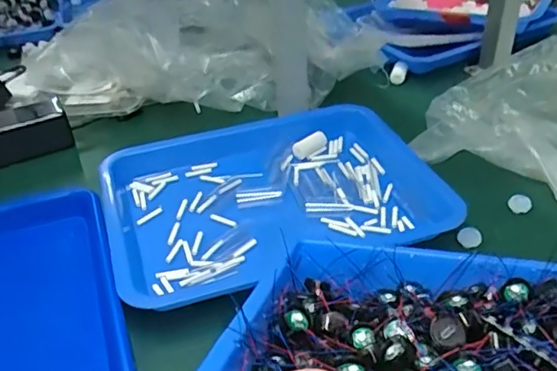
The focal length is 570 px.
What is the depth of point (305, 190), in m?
0.575
